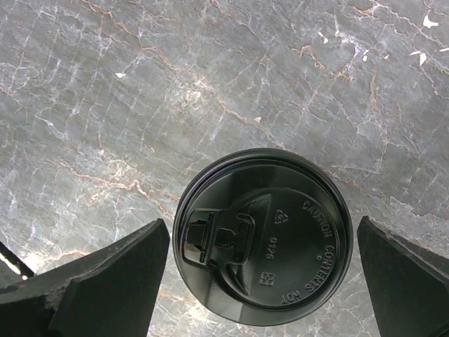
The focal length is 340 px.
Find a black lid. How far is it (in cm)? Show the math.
Pixel: (264, 235)
Edges: (255, 149), (270, 324)
Span in pixels = sqrt((270 - 255)^2 + (324 - 149)^2) = 176 px
Physical span: about 8.5 cm
Depth = focal length * physical span / span in pixels = 340 * 8.5 / 176 = 16.4 cm
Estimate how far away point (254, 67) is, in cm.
24.7
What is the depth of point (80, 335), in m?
0.08
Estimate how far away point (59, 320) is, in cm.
7.1
